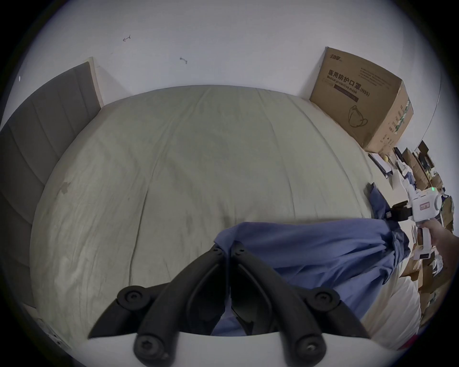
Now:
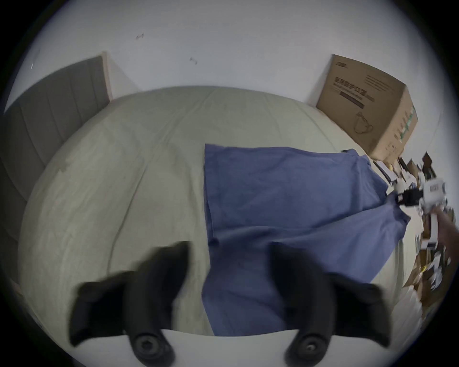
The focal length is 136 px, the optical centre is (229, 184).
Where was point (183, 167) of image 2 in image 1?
[185, 184]
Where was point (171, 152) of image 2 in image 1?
[171, 167]
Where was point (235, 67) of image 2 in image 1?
[226, 65]
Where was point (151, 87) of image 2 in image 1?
[142, 90]
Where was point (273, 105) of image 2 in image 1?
[267, 103]
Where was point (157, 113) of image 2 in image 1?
[151, 121]
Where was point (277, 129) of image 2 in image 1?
[272, 131]
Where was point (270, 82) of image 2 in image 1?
[262, 78]
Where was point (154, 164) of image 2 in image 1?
[156, 181]
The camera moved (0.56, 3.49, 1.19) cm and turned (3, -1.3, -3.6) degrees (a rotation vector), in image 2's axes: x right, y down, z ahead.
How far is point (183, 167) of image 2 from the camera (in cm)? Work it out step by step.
In image 1: (185, 184)
Lens distortion: small
Corrected for the turn = (185, 184) rotated by (-3, 1.3, 3.6) degrees = (188, 188)
Parallax in y = 188 - 167 = 21 px
Pixels from centre = 188 - 184 = 4 px
Depth = (focal length * move down - pixels from centre * move ahead) / parallax = (136 * 3.49 - 4 * 1.19) / 21 = (474.64 - 4.76) / 21 = 469.88 / 21 = 22.4 cm
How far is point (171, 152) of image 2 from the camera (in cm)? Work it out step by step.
In image 1: (171, 167)
Lens distortion: too large to triangulate
Depth ≈ 24.2 cm
